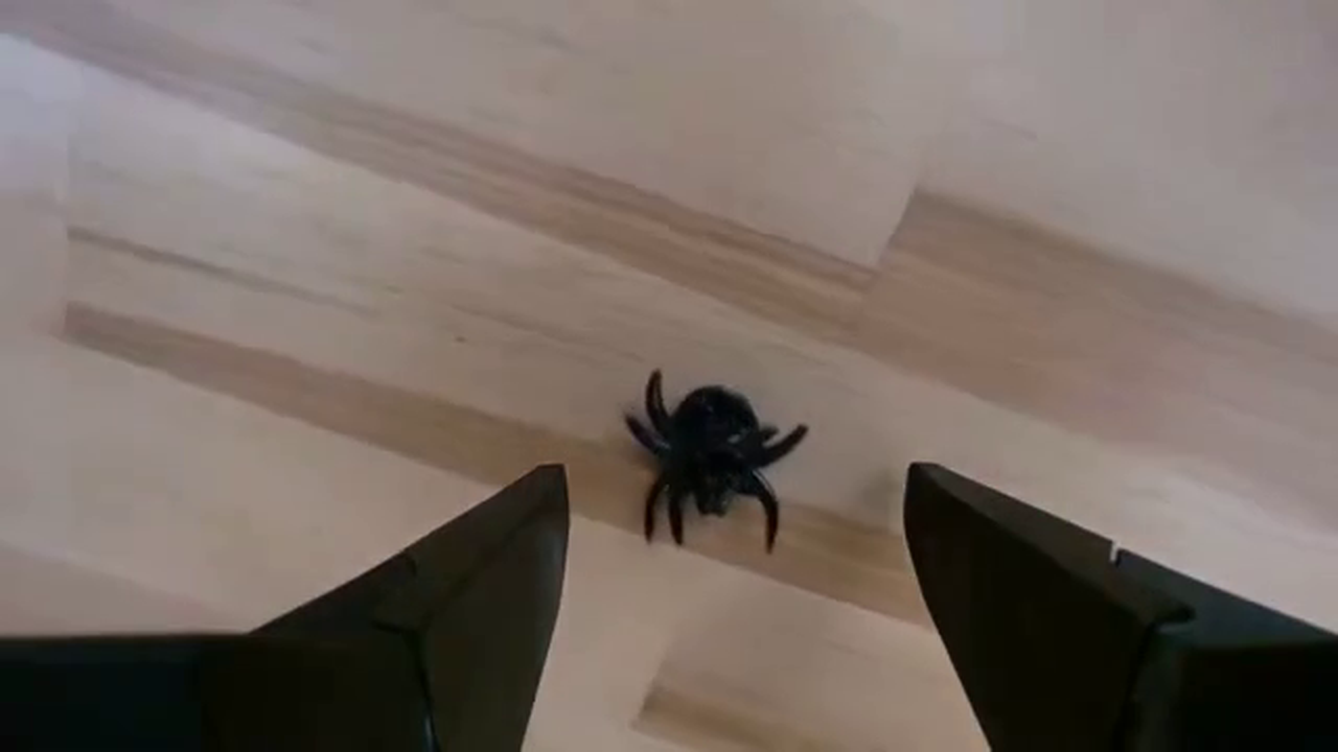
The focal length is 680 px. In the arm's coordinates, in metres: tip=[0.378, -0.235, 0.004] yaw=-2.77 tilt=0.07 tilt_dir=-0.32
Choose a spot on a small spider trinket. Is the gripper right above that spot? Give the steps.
Small spider trinket: at (709, 458)
Where the gripper would land: (746, 474)
Offset right in the picture ~ -0.007 m
Offset up in the picture ~ 0.003 m
Picture right, in the arm's axes = (cos(yaw), sin(yaw)) = (cos(-2.77), sin(-2.77)) = (-0.932, -0.363)
Picture up, in the arm's axes = (-sin(yaw), cos(yaw)) = (0.363, -0.932)
Move = offset right * picture right + offset up * picture up = -0.007 * (-0.932, -0.363) + 0.003 * (0.363, -0.932) = (0.008, 0.000) m
Target = tip + move = (0.378, -0.235) + (0.008, 0.000) = (0.386, -0.235) m
Distance to move = sqrt(0.008**2 + 0.000**2) = 0.008 m
Lined up (within 0.02 m)? 0.008 < 0.02, so yes
